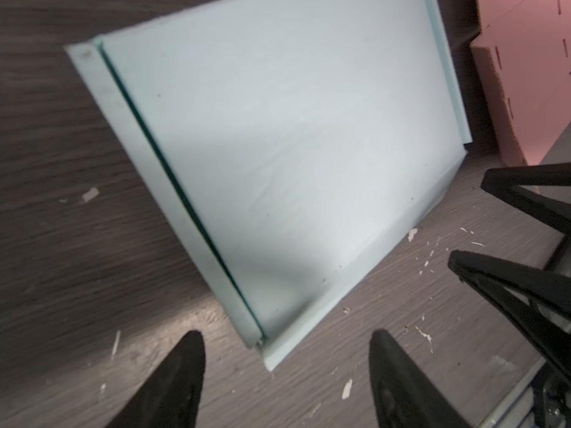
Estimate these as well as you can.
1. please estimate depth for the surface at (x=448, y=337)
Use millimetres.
Depth: 238mm.
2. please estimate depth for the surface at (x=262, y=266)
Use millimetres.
Depth: 98mm.
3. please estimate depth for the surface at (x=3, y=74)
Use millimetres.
Depth: 90mm.
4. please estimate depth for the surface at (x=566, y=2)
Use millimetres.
Depth: 291mm.
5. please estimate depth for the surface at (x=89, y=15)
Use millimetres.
Depth: 98mm.
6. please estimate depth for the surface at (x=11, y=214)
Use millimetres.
Depth: 97mm.
